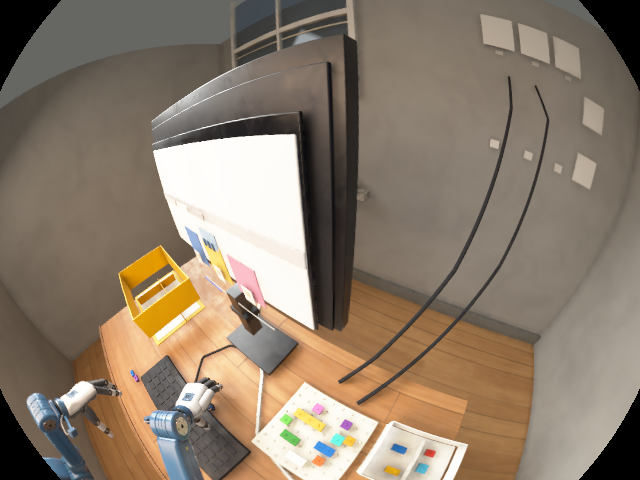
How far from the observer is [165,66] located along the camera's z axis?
3.941 ft

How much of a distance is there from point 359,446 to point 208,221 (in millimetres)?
775

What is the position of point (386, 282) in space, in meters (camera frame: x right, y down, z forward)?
(0.619, 0.396, 1.889)

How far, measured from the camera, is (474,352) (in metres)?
1.265

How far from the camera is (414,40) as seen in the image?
798 millimetres

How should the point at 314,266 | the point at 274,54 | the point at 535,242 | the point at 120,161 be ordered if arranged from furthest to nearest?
the point at 120,161 > the point at 535,242 > the point at 314,266 > the point at 274,54

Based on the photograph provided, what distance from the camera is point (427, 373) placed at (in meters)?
1.220

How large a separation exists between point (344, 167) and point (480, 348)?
6.509 feet

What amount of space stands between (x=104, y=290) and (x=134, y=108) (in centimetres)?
184.3

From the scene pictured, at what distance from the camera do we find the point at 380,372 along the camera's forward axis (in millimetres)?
667

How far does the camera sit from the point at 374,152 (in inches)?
54.93

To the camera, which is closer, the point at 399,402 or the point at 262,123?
the point at 262,123

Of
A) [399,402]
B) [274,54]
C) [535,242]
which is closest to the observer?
[274,54]

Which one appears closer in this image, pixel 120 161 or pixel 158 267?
pixel 158 267

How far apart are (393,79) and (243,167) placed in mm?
1336

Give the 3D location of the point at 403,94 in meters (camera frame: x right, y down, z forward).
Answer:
(0.530, -0.923, 1.057)

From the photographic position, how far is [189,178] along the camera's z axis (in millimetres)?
391

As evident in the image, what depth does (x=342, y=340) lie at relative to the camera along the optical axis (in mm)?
1550

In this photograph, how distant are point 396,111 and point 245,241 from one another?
1312 millimetres

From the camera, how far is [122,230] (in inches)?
57.79

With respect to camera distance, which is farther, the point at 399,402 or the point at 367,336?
the point at 367,336

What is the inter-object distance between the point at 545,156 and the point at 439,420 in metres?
1.472

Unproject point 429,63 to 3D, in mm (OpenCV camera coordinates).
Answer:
(660, -1063, 845)
